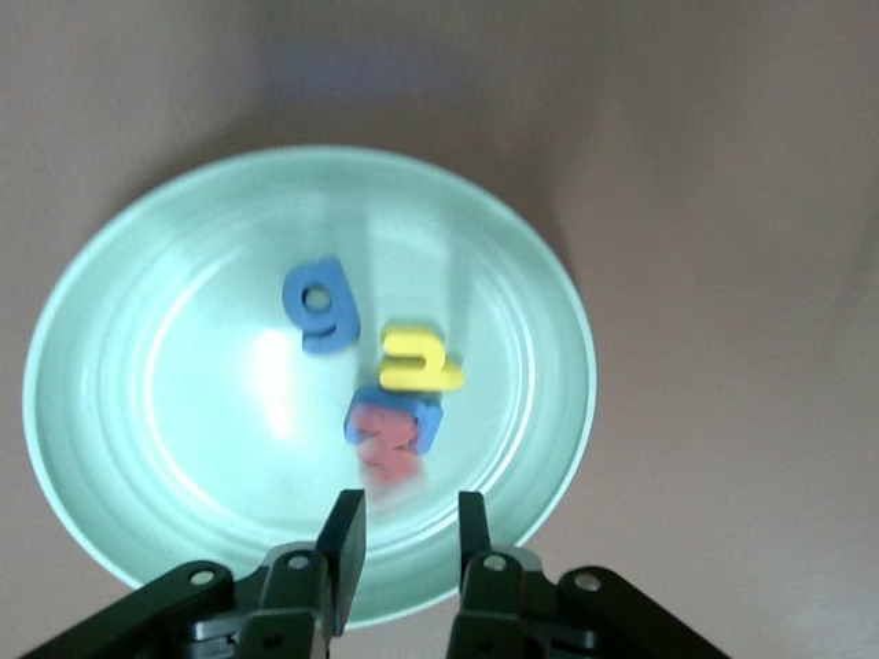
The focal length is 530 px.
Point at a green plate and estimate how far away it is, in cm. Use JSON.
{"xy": [151, 412], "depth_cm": 20.0}
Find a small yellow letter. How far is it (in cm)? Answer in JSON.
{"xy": [420, 363], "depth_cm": 21.1}
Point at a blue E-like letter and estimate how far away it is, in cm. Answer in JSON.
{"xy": [429, 424], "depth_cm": 21.7}
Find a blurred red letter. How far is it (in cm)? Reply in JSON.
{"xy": [392, 464], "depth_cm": 22.9}
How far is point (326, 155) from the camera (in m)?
0.15
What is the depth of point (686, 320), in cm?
23.6
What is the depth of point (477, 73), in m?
0.18
